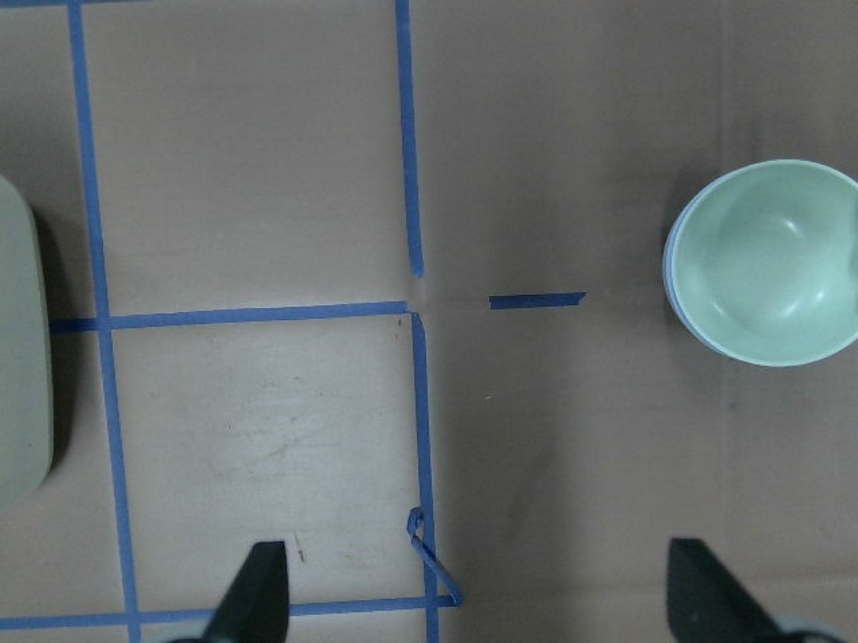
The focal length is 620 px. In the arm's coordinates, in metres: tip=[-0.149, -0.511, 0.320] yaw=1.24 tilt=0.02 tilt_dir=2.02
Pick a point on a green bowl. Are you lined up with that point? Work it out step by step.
Green bowl: pixel (760, 251)
Spot straight below the gripper: (442, 360)
Error right in the picture ≈ 0.242 m
Error up in the picture ≈ 0.083 m
Picture right, in the arm's axes = (cos(yaw), sin(yaw)) = (cos(1.24), sin(1.24)) = (0.325, 0.946)
Picture up, in the arm's axes = (-sin(yaw), cos(yaw)) = (-0.946, 0.325)
Move = error right × picture right + error up × picture up = 0.242 × (0.325, 0.946) + 0.083 × (-0.946, 0.325) = (0.000, 0.256) m
Goal = tip + move = (-0.149, -0.511) + (0.000, 0.256) = (-0.149, -0.255) m
Length of the move = √(0.000² + 0.256²) = 0.256 m
Lined up (within 0.02 m)? 0.256 ≥ 0.02, so no
